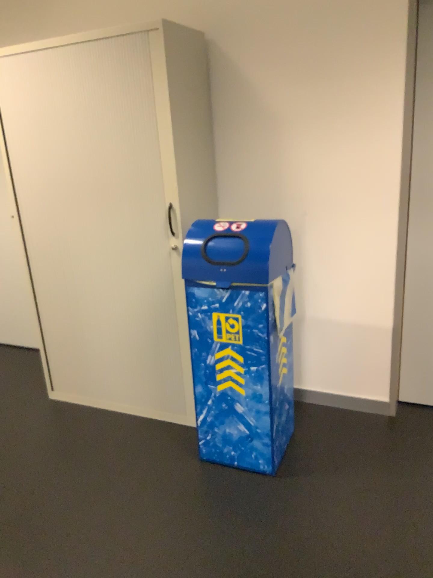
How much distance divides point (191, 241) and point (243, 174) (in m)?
0.65

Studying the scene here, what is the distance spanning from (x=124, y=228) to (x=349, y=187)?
109cm

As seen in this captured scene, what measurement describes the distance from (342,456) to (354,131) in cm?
148

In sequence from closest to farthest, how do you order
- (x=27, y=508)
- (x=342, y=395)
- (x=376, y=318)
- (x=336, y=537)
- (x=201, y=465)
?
(x=336, y=537), (x=27, y=508), (x=201, y=465), (x=376, y=318), (x=342, y=395)

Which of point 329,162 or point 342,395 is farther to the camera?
point 342,395

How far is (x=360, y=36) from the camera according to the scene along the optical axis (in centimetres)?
206

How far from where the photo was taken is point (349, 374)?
2553mm

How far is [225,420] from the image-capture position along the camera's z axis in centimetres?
214

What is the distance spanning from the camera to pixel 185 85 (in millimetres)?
2172

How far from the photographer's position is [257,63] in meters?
2.26

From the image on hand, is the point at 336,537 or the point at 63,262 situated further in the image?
the point at 63,262

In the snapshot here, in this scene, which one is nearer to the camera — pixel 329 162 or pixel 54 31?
pixel 329 162

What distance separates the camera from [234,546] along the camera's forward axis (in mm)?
1760

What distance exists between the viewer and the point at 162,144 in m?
2.12

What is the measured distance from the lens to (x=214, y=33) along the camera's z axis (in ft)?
7.50

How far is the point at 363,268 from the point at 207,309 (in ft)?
2.79

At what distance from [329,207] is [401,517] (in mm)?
1354

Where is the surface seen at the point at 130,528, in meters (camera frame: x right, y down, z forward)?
(-0.33, 0.95, 1.87)

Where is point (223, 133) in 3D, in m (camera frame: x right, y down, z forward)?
(0.04, -0.75, 2.42)

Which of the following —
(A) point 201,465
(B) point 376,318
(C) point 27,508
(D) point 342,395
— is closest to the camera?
(C) point 27,508

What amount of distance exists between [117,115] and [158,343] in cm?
110

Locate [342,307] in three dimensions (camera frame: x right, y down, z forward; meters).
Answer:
(0.65, 0.12, 2.45)

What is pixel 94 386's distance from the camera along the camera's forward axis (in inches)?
108
